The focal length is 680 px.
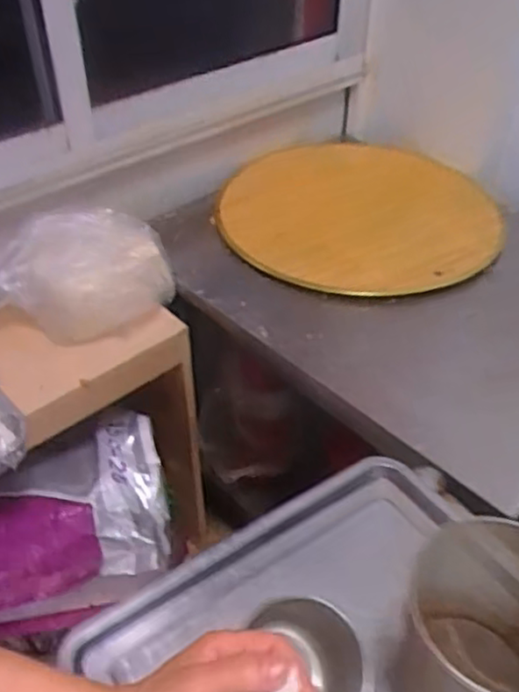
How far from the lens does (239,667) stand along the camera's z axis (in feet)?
1.263

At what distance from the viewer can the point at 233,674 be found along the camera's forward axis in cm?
38.4

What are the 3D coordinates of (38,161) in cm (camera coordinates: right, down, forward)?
(-35.4, -29.4, 109.8)

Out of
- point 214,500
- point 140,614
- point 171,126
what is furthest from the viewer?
point 214,500

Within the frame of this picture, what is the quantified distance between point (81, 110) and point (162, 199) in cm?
20.9

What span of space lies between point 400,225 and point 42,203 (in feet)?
2.012

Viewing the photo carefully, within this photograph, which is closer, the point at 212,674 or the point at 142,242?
the point at 212,674

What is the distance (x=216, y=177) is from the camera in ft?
4.176

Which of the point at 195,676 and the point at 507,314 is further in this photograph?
the point at 507,314

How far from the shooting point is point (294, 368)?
1003mm

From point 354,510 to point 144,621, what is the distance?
26.6 centimetres

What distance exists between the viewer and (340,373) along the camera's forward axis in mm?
1032

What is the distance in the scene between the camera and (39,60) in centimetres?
103.0

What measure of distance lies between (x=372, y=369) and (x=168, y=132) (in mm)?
551

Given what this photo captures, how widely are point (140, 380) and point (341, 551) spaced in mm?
464

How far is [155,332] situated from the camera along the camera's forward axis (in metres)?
1.073

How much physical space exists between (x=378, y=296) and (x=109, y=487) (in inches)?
20.11

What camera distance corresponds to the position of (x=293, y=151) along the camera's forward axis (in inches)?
56.93

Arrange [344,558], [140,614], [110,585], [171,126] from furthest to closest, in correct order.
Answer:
[171,126] > [110,585] > [344,558] > [140,614]

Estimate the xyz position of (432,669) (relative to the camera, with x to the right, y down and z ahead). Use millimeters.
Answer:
(162, 302, 630)

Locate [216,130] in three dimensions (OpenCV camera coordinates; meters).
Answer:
(-0.079, -0.389, 1.249)

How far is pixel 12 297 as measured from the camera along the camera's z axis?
102.8 cm

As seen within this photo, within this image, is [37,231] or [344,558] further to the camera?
[37,231]
